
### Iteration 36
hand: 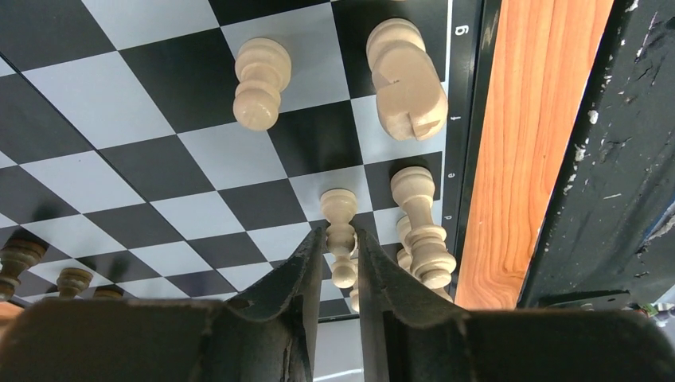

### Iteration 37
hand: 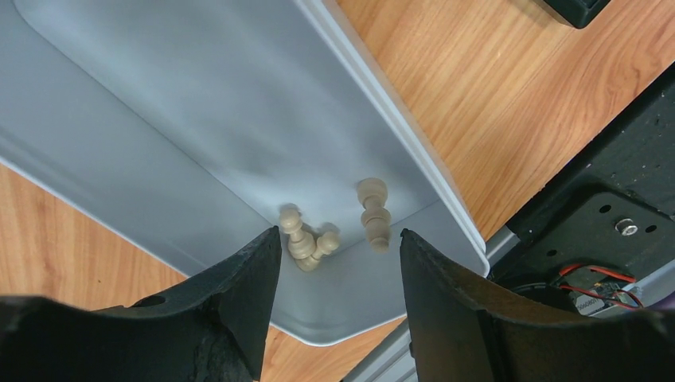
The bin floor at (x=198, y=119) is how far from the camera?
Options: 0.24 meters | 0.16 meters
0.16 meters

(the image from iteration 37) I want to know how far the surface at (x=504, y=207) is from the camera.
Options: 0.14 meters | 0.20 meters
0.20 meters

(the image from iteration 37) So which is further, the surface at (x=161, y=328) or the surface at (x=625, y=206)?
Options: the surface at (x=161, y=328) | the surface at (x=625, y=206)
the surface at (x=625, y=206)

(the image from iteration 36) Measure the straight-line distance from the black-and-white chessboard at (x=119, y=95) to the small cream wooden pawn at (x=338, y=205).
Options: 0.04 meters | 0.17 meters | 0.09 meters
0.09 meters

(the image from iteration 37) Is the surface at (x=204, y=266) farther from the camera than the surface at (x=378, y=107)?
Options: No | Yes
Yes

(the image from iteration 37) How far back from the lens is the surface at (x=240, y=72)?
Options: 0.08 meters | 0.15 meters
0.15 meters

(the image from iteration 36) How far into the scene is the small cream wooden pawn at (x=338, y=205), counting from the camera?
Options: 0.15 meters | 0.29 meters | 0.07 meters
0.15 meters

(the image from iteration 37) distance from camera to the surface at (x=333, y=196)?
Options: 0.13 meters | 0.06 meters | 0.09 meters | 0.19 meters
0.19 meters

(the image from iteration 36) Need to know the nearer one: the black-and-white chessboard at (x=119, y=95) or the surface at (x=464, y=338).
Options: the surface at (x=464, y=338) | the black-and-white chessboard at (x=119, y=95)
the surface at (x=464, y=338)

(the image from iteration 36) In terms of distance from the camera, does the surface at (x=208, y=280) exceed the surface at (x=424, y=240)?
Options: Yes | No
Yes

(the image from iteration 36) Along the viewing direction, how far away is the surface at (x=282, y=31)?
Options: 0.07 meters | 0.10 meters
0.10 meters

